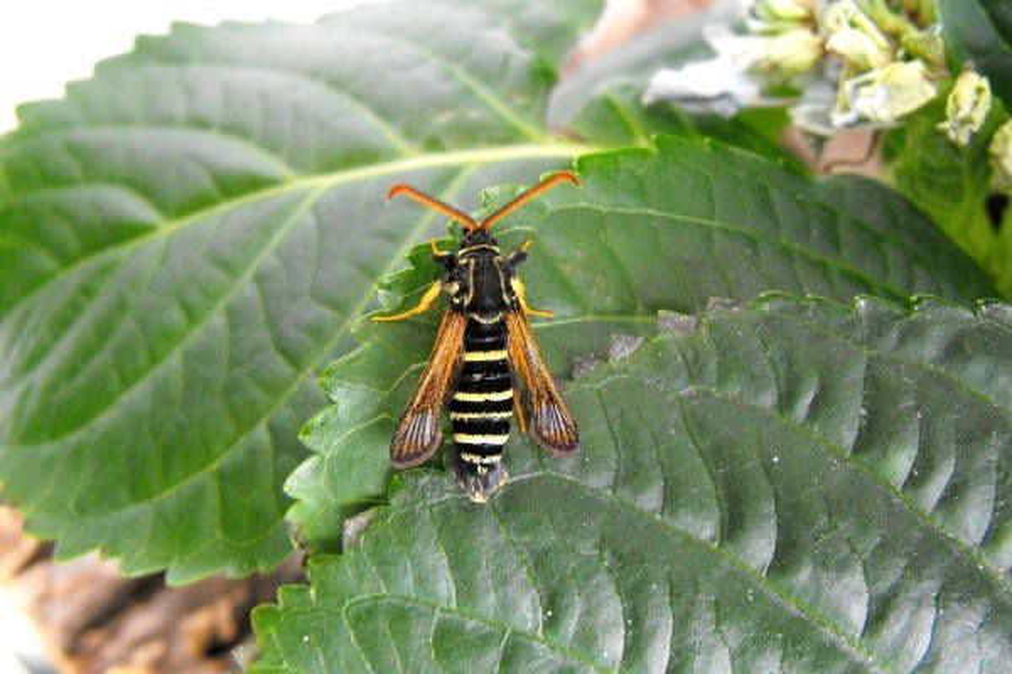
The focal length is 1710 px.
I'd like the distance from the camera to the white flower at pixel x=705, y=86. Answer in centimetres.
15 centimetres
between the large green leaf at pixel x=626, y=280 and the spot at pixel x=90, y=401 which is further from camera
the spot at pixel x=90, y=401
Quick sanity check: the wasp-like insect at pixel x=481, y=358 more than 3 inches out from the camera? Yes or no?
yes
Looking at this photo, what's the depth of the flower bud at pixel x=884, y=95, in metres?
0.13 metres
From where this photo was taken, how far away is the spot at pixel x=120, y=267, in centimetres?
17 centimetres
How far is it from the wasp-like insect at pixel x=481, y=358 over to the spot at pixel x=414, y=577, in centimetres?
2 centimetres
